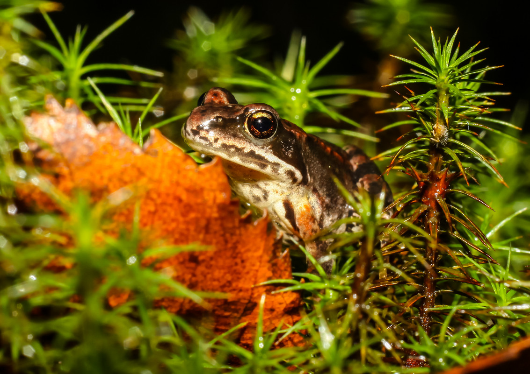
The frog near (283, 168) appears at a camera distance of 8.4 cm.
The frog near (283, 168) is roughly 1.4 cm across.
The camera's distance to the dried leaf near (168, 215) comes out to 5.9 cm.
